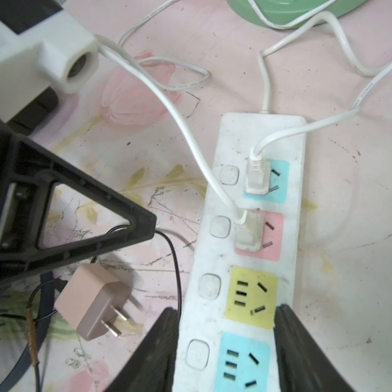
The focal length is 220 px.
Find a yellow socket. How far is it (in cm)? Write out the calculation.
Pixel: (251, 296)
Edge pixels: (228, 294), (275, 302)
Size in pixels = sqrt((275 - 228)**2 + (302 - 294)**2) = 48 px
Physical size ~ 3.4 cm
Depth = focal length * physical size / size in pixels = 220 * 3.4 / 48 = 15.6 cm
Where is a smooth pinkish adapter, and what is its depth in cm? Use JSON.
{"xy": [89, 305], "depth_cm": 18.1}
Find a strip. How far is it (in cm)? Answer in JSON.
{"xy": [234, 135], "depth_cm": 20.2}
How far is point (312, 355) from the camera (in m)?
0.066
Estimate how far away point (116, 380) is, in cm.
6.1
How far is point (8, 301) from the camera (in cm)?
21.6
